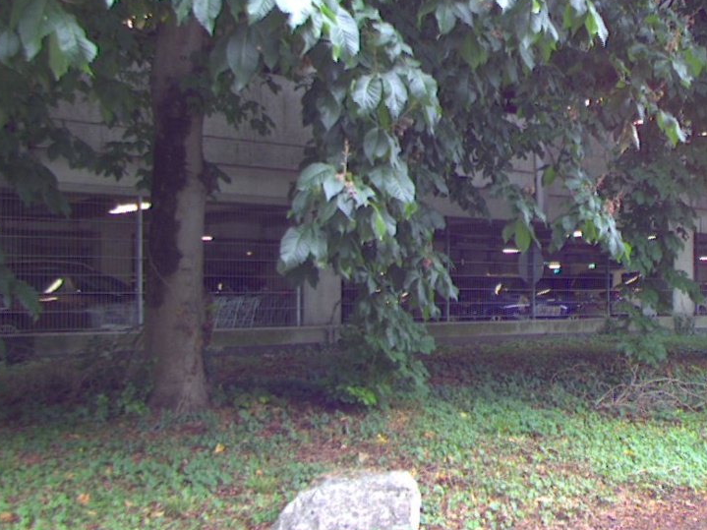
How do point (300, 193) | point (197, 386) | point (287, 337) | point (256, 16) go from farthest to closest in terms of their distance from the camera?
1. point (287, 337)
2. point (197, 386)
3. point (300, 193)
4. point (256, 16)

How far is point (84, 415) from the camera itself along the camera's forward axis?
680 cm

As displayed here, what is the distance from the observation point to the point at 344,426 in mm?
7098

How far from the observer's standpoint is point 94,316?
1194 centimetres

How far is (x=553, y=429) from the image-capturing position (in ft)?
25.1

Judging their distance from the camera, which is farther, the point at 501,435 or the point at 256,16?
the point at 501,435

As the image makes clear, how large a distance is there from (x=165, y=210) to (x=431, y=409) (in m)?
2.59

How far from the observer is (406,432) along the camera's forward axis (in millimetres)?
7200

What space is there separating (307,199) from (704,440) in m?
4.88

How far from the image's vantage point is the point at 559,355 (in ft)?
40.5

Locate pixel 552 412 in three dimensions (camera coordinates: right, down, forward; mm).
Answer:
(1718, 1230, 8284)

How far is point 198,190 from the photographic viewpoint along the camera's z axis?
7268 millimetres

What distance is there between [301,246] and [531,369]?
7724 mm

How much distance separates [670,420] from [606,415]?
0.56 m

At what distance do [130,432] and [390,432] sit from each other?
183 cm

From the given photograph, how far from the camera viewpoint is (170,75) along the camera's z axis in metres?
7.08

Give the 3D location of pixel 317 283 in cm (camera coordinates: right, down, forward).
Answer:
(-22, 11, 616)

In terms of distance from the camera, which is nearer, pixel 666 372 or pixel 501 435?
pixel 501 435

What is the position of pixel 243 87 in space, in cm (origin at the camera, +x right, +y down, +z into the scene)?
(-37, -58, 336)

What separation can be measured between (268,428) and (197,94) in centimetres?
231

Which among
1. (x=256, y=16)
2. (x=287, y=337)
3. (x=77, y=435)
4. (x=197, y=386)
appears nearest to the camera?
(x=256, y=16)

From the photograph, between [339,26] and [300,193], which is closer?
[339,26]

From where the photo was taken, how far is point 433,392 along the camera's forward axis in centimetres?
881
